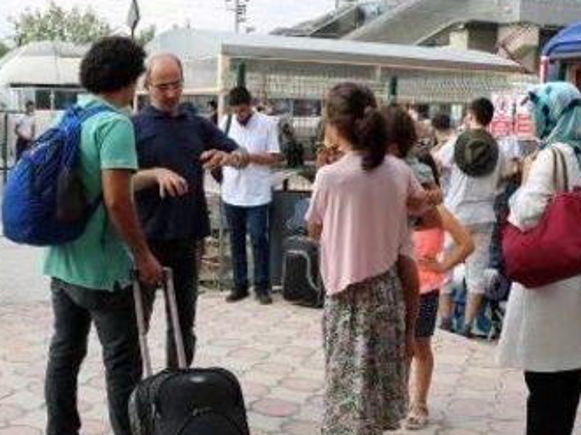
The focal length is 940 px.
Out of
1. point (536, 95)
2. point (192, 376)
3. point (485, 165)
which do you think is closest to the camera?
point (192, 376)

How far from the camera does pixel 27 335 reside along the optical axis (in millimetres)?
5882

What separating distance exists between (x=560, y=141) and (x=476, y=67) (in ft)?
61.5

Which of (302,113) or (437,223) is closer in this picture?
(437,223)

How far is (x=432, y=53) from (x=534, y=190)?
18.9 meters

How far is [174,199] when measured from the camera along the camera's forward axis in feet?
13.5

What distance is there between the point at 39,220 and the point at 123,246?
0.34 m

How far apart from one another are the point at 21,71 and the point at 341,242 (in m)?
19.5

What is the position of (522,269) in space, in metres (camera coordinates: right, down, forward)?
(0.86, 0.19, 3.56)

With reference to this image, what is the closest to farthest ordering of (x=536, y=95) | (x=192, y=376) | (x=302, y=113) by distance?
(x=192, y=376) < (x=536, y=95) < (x=302, y=113)

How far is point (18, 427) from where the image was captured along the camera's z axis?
422cm

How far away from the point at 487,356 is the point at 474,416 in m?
1.24

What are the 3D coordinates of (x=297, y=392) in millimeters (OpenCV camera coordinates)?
(35, 923, 4972)

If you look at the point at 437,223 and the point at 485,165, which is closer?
the point at 437,223

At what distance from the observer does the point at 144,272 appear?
3.42 metres

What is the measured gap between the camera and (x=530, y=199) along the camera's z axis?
359 cm

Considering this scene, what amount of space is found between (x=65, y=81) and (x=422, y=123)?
1272 cm

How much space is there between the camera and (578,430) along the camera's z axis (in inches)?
181

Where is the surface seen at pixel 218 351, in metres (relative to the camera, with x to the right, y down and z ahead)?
(-0.44, 0.82, 5.73)

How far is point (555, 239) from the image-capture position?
3.51 m

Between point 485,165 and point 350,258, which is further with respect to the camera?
point 485,165

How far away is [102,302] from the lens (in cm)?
348

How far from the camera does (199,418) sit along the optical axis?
304 cm
